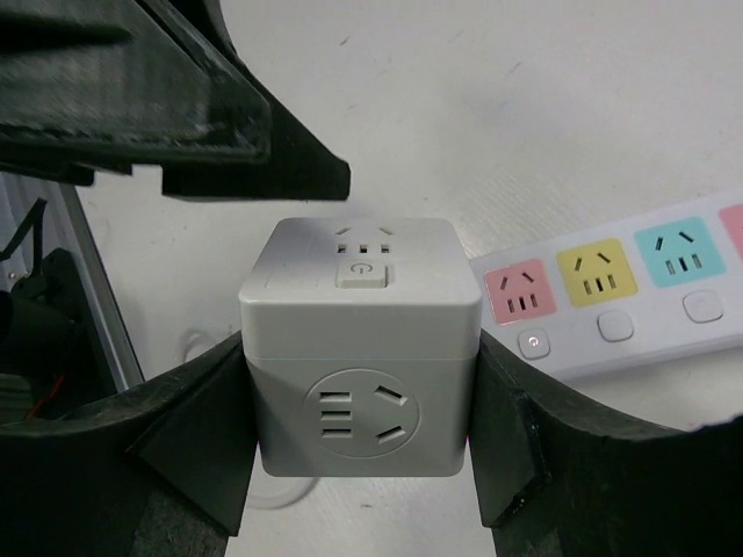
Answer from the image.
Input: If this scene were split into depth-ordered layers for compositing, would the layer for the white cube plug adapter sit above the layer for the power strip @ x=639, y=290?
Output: Yes
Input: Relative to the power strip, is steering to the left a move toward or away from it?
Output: Away from
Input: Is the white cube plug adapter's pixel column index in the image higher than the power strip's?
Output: No
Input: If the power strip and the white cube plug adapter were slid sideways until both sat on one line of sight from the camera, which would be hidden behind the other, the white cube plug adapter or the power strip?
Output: The power strip
